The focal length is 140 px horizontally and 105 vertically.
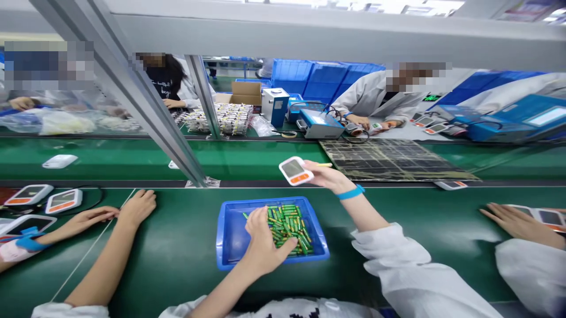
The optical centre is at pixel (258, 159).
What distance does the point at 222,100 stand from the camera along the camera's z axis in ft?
4.686

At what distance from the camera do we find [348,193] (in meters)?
0.321

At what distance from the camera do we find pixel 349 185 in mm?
318

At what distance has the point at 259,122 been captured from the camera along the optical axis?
80.9 centimetres

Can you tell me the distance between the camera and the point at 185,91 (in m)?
0.908

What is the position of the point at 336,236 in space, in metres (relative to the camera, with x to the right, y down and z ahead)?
(0.249, 0.326, 0.444)

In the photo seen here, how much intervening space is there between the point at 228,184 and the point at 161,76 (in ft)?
3.136

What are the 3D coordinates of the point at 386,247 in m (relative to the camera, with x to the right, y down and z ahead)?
(0.250, 0.229, 0.271)

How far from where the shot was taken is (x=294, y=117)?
871 mm

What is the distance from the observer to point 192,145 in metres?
0.841

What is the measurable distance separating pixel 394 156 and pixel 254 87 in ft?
4.419

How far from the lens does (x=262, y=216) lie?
11.26 inches

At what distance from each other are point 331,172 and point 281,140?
0.473m

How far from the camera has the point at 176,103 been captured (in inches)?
34.11

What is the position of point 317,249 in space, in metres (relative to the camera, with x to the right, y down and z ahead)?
(0.150, 0.302, 0.354)
